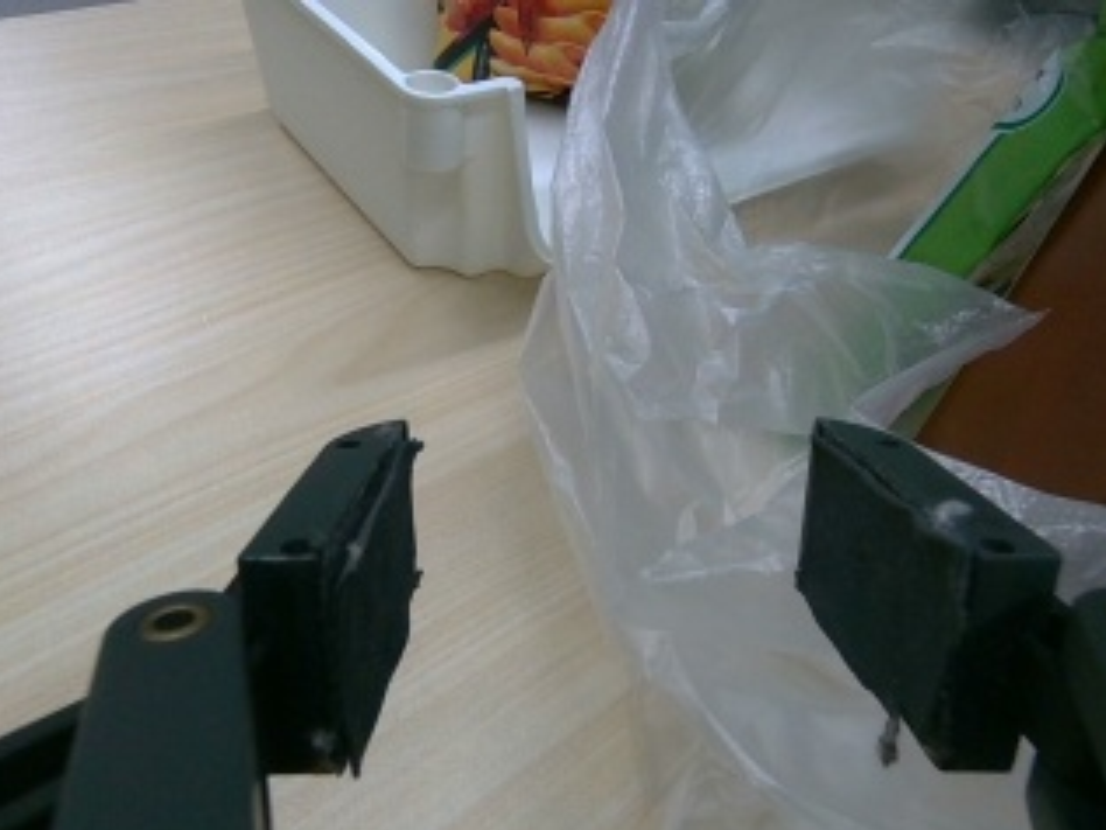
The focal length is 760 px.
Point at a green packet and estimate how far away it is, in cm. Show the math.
Pixel: (974, 236)
Edge pixels: (1018, 107), (1086, 162)
Size in pixels = √((1086 - 1018)² + (162 - 107)²) = 87 px
Physical size ≈ 1.8 cm
Distance from the camera = focal length · physical size / size in pixels = 760 · 1.8 / 87 = 15.7 cm
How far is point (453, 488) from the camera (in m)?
0.22
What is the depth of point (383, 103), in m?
0.24
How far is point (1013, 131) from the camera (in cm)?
15.8
